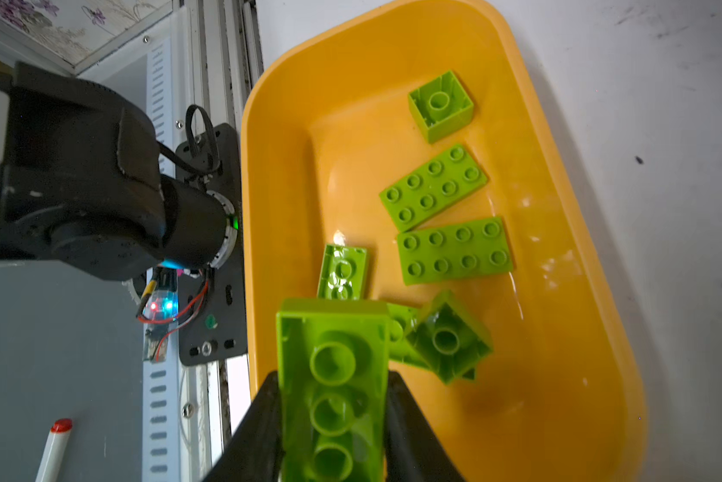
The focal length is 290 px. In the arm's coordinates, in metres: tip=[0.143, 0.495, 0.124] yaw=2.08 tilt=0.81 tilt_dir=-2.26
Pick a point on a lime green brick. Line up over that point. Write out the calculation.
Lime green brick: pixel (443, 181)
Going straight down, the gripper lands at: (325, 386)
Offset right in the picture ≈ 0.047 m
Offset up in the picture ≈ 0.098 m
Picture right, in the arm's axes = (cos(yaw), sin(yaw)) = (cos(2.08), sin(2.08)) = (-0.487, 0.873)
Picture up, in the arm's axes = (-sin(yaw), cos(yaw)) = (-0.873, -0.487)
Move = offset right × picture right + offset up × picture up = 0.047 × (-0.487, 0.873) + 0.098 × (-0.873, -0.487) = (-0.108, -0.007) m
Goal = tip + move = (0.143, 0.495) + (-0.108, -0.007) = (0.035, 0.488) m
Length of the move = √((-0.108)² + (-0.007)²) = 0.108 m
Lined up before the move (within 0.02 m)? 0.108 ≥ 0.02, so no
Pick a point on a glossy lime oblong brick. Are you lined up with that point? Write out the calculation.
Glossy lime oblong brick: pixel (463, 250)
Going straight down, the gripper lands at: (325, 386)
Offset right in the picture ≈ 0.054 m
Offset up in the picture ≈ 0.054 m
Picture right, in the arm's axes = (cos(yaw), sin(yaw)) = (cos(2.08), sin(2.08)) = (-0.487, 0.873)
Picture up, in the arm's axes = (-sin(yaw), cos(yaw)) = (-0.873, -0.487)
Move = offset right × picture right + offset up × picture up = 0.054 × (-0.487, 0.873) + 0.054 × (-0.873, -0.487) = (-0.073, 0.021) m
Goal = tip + move = (0.143, 0.495) + (-0.073, 0.021) = (0.070, 0.516) m
Length of the move = √((-0.073)² + 0.021²) = 0.076 m
Lined up (within 0.02 m)? 0.076 ≥ 0.02, so no
